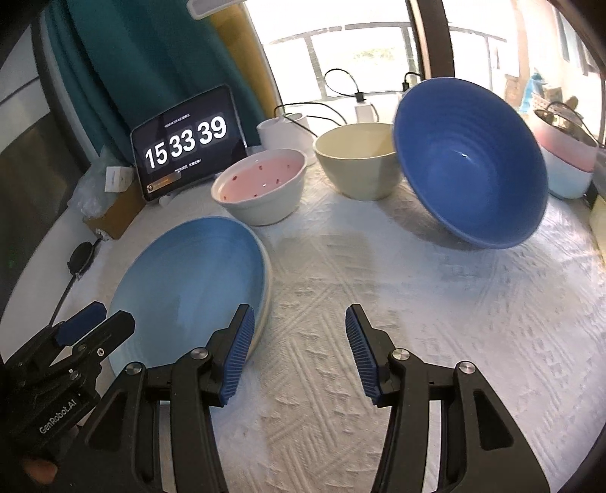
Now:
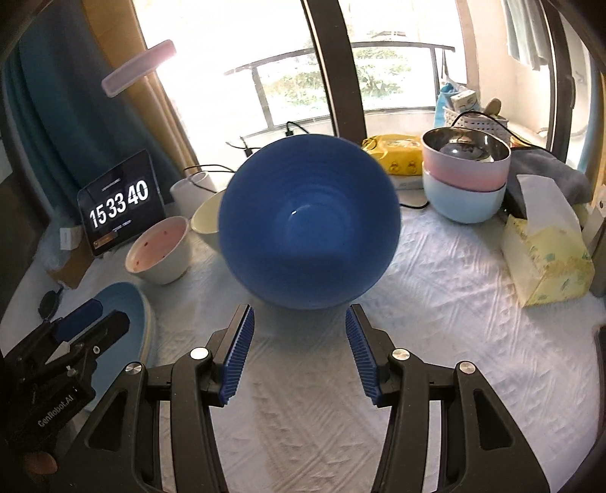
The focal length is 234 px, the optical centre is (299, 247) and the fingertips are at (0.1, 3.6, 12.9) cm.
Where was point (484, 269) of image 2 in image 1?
[583, 238]
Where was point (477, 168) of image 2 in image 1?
[580, 149]
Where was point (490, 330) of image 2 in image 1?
[594, 288]
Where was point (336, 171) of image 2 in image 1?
[482, 124]
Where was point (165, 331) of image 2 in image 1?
[277, 281]
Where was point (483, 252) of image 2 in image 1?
[578, 225]
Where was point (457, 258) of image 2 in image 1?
[564, 225]
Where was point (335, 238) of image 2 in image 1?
[475, 191]
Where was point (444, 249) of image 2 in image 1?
[553, 216]
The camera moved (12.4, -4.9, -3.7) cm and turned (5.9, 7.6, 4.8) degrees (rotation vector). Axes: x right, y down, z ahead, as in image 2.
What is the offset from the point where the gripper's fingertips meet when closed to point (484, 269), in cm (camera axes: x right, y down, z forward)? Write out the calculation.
Same point in image 1: (583, 238)
Lens distortion: too large to triangulate
Estimated depth ≈ 19.9 cm
Right of the camera ≈ 20.6 cm
Down from the camera ≈ 2.4 cm
From the fingertips = (right, down, depth) - fingertips = (20.6, 2.4, 19.9) - (0.1, 3.6, 12.9) = (20.5, -1.2, 7.0) cm
Between the fingers? no
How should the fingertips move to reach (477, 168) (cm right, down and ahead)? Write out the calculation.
Same point in image 1: (580, 149)
Lens distortion: too large to triangulate
Estimated depth ≈ 17.6 cm
Right of the camera ≈ 18.1 cm
Down from the camera ≈ -8.1 cm
From the fingertips = (right, down, depth) - fingertips = (18.1, -8.1, 17.6) - (0.1, 3.6, 12.9) = (18.0, -11.7, 4.7) cm
Between the fingers? no
